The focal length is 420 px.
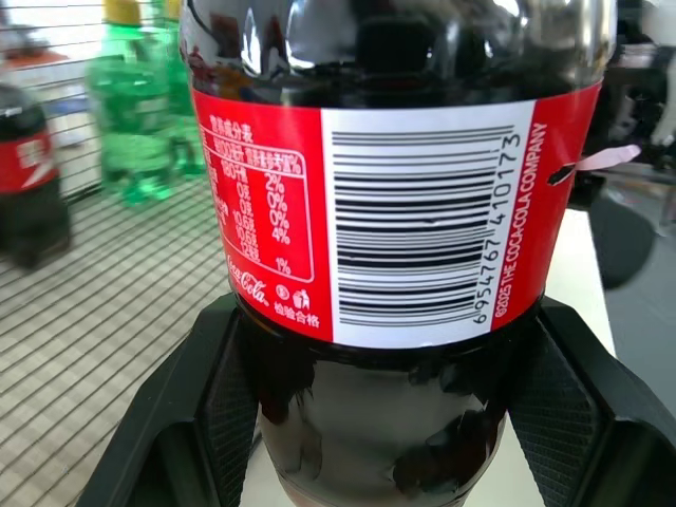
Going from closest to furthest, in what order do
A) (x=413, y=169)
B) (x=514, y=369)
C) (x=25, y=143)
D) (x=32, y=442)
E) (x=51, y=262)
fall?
(x=413, y=169)
(x=514, y=369)
(x=32, y=442)
(x=25, y=143)
(x=51, y=262)

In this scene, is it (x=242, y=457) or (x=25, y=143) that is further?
(x=25, y=143)

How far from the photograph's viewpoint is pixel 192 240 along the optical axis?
34.5 centimetres

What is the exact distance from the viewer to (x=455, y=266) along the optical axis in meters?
0.056

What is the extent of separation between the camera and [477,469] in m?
0.083

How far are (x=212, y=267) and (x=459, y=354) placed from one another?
0.286 m

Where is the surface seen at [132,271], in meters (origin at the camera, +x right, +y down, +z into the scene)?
(-0.150, 0.012, 0.307)

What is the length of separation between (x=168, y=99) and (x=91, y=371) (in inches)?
8.31

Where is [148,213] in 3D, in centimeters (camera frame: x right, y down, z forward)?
(-16.4, -3.7, 36.2)

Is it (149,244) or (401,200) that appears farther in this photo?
(149,244)

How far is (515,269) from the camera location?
60 millimetres

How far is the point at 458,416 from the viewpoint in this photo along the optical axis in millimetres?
70

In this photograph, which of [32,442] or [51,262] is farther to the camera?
[51,262]

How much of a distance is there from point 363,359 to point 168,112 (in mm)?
335

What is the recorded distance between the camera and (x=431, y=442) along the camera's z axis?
7.2 centimetres

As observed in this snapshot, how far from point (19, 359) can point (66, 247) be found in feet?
0.310

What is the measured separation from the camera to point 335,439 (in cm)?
7.2

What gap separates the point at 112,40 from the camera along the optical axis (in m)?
0.304

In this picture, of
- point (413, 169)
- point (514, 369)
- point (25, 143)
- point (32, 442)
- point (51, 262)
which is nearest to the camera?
point (413, 169)

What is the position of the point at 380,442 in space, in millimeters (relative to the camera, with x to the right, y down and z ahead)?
(8, 32, 70)

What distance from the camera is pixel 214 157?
0.198 ft

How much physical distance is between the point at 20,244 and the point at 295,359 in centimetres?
29.0

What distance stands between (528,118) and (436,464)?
0.060 m
